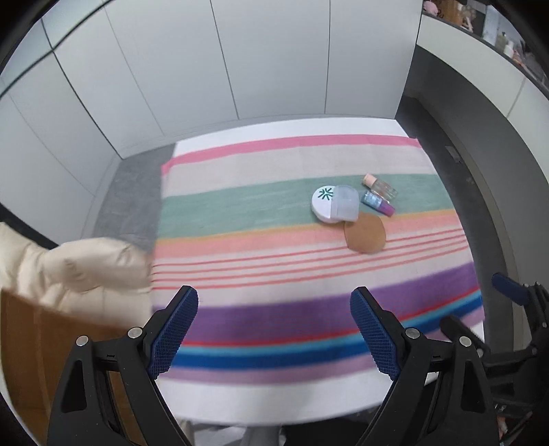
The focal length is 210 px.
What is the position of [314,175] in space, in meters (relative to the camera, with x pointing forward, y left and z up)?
(0.350, -0.070, 0.097)

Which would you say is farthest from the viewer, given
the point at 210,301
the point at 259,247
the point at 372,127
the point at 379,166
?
the point at 372,127

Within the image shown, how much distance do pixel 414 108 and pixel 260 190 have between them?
1.66 m

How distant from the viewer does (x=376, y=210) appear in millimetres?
310

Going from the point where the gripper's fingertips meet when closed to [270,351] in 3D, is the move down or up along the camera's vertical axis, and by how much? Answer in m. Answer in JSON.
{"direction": "down", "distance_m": 0.117}

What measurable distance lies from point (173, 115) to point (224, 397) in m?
1.23

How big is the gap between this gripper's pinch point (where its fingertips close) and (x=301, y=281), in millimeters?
153

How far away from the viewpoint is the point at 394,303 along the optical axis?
0.25 metres

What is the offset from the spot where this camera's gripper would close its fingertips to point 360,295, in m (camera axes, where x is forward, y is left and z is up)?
(-0.030, -0.046, 0.002)

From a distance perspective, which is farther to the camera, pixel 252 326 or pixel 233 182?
pixel 233 182

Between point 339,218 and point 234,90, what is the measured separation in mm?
936

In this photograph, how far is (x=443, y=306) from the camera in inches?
9.13

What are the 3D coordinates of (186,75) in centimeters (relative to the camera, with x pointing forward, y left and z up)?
(73.7, 41.0, 74.0)

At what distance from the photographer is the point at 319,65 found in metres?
0.73

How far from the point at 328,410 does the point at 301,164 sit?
1.286 ft

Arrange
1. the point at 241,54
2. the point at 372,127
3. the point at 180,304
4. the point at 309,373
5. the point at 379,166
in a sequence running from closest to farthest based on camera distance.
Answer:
the point at 180,304 < the point at 309,373 < the point at 379,166 < the point at 372,127 < the point at 241,54

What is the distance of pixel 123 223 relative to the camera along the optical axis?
0.91m

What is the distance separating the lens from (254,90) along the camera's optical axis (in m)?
0.86

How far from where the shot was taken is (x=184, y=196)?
0.35 m

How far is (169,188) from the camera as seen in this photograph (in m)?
0.36

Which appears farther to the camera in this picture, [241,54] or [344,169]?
[241,54]

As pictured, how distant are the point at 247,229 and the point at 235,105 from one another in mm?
913

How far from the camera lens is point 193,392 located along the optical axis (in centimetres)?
21.5

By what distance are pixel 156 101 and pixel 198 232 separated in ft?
3.26

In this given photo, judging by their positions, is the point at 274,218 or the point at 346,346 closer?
the point at 346,346

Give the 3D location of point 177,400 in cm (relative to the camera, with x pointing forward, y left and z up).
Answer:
(20.7, 13.8, -24.2)

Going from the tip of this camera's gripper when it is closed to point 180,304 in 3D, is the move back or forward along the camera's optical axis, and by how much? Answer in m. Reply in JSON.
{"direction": "back", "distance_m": 0.040}
